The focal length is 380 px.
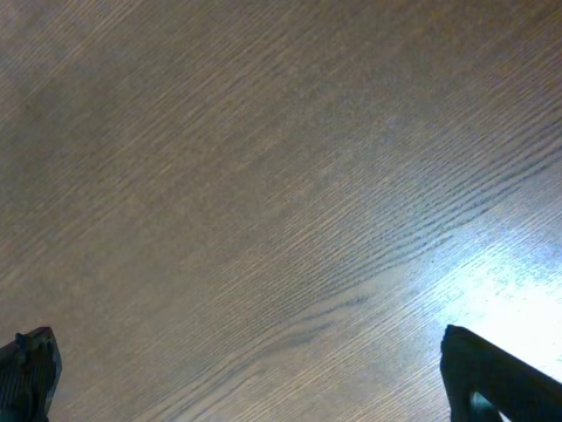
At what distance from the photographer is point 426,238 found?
28.9cm

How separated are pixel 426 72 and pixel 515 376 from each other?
0.247 meters

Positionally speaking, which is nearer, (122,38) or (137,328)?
(122,38)

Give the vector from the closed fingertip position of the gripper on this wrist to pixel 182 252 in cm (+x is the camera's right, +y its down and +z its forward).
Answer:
(-6.5, -0.3, 18.9)

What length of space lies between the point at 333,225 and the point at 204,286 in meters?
0.107

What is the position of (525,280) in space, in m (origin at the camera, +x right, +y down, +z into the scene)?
(0.176, 0.051, 0.294)

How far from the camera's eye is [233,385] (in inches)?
11.58

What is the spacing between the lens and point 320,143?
0.279m

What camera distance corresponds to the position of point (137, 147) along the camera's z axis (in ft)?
0.900

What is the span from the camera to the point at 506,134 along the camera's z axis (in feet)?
0.931

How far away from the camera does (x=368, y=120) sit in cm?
27.9

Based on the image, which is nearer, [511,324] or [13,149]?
[13,149]

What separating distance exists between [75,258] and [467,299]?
298 millimetres

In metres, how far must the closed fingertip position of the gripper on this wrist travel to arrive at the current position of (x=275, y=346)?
0.210

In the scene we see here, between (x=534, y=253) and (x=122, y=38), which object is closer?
(x=122, y=38)

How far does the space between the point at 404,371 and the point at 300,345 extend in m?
0.081

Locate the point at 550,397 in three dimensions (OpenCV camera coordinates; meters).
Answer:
(0.044, 0.031, 0.068)

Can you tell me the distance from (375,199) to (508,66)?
0.423 ft

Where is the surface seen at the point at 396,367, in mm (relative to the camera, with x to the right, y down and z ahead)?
(86, 118, 297)

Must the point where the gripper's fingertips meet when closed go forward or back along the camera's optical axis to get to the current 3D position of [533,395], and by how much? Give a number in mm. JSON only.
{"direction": "back", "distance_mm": 24}

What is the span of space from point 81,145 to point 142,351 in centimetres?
16.6

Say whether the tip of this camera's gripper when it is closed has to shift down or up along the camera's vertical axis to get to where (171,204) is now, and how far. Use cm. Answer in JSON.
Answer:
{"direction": "up", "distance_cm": 3.9}

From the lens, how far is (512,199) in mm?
288

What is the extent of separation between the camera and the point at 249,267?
0.286 m

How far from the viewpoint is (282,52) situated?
0.893ft
